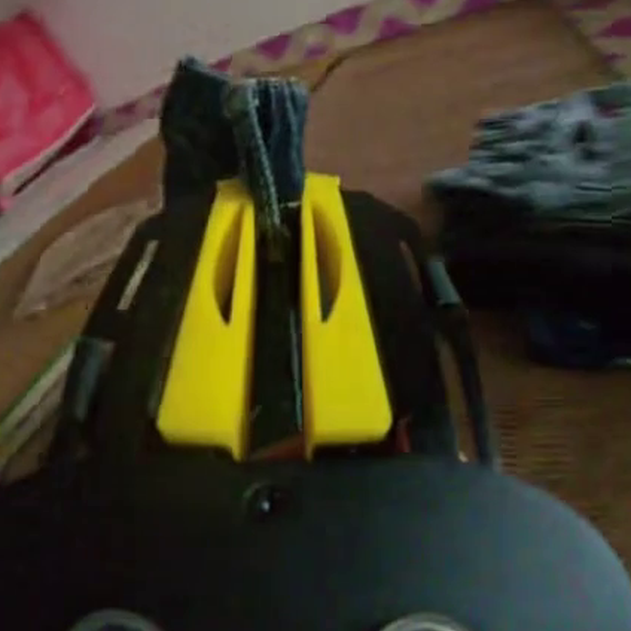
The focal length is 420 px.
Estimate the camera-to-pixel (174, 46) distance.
Roughly 2.03 m.

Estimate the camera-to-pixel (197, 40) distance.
Roughly 1.97 m.

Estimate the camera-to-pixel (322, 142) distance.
Roughly 1.00 m.

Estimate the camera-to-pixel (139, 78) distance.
Roughly 2.28 m.

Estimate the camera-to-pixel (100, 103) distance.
Roughly 2.53 m.

